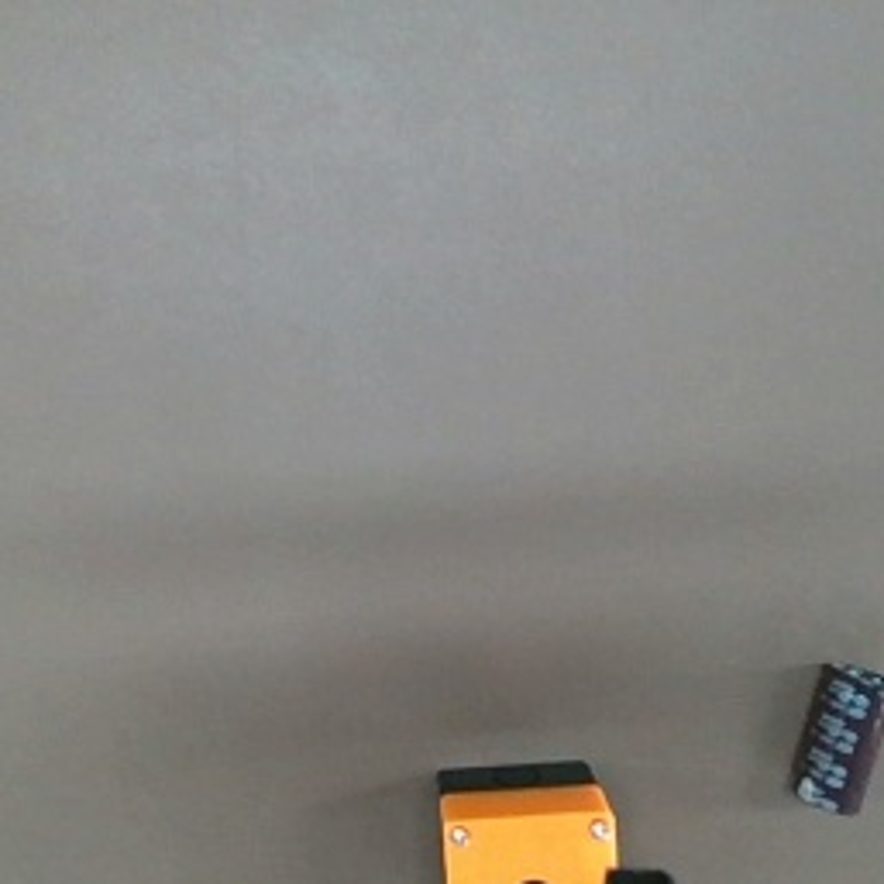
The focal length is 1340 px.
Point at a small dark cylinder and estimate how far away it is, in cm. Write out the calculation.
Pixel: (851, 737)
Edge pixels: (819, 810), (860, 668)
Size in the image = √((860 − 819)² + (810 − 668)²) = 148 px
Actual size ≈ 6.6 cm
Depth = focal length × actual size ÷ size in the image = 1340 × 6.6 ÷ 148 = 59.8 cm
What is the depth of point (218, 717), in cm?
62.2
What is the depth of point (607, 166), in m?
0.588
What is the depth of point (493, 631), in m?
0.612
